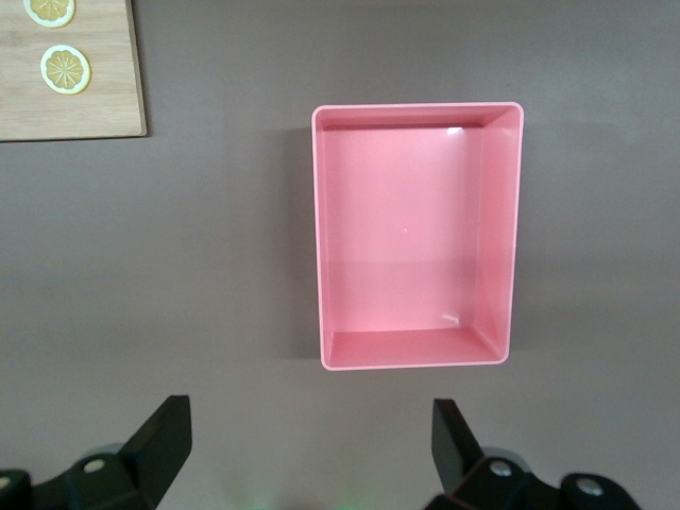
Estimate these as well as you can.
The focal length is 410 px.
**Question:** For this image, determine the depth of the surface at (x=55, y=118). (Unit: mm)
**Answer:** roughly 538 millimeters

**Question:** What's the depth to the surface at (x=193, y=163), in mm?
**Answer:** roughly 563 millimeters

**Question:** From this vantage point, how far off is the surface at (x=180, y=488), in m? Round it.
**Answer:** roughly 0.67 meters

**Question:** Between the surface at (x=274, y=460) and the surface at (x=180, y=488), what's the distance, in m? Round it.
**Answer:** roughly 0.16 meters

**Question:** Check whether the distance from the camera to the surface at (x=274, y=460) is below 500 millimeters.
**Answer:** nope

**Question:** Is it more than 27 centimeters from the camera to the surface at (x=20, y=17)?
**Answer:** yep

